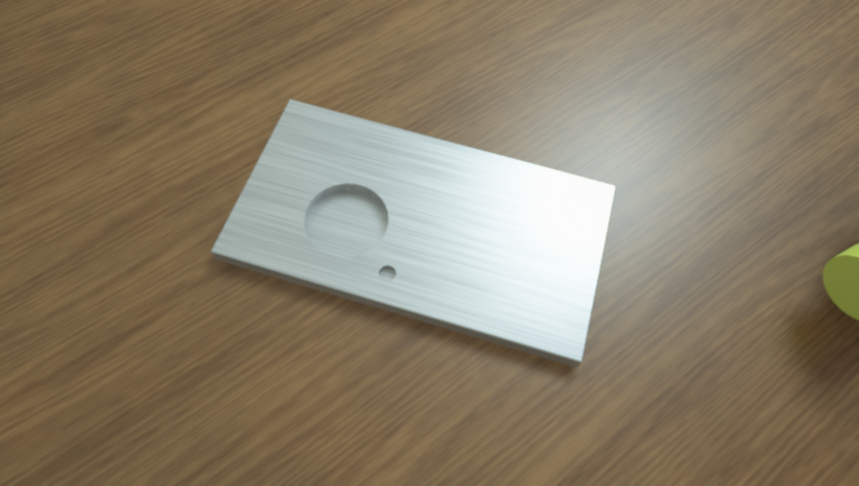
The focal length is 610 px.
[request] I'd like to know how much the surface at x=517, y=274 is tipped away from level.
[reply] 0 degrees
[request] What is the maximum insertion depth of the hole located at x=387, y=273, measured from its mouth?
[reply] 4 mm
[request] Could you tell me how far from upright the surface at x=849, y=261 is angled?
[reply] 1 degree
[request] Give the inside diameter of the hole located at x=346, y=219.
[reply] 37 mm
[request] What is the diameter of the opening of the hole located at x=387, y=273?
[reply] 7 mm
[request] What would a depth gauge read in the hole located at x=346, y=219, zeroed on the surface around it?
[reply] 6 mm
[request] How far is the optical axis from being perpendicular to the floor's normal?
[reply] 63 degrees
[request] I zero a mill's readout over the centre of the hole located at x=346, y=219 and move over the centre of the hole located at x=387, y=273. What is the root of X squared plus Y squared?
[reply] 32 mm
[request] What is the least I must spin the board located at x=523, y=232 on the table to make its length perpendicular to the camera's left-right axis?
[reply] 77 degrees
